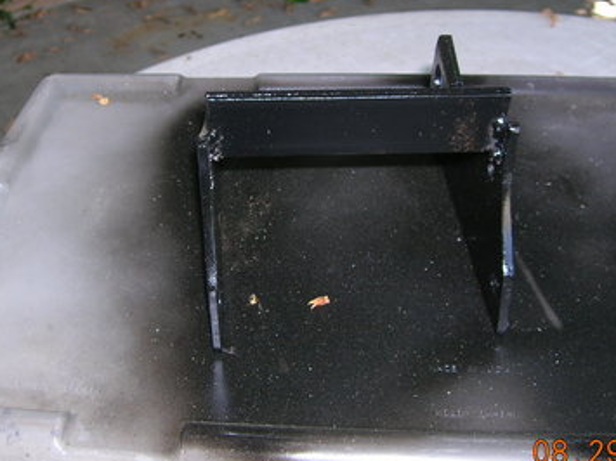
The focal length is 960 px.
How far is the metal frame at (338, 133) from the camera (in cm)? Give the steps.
Edge pixels: (197, 187), (511, 187)
Physical size: about 16.7 cm
Apparent size = 511 - 197 = 314 px
Distance from the camera = focal length * physical size / apparent size = 960 * 16.7 / 314 = 51.1 cm
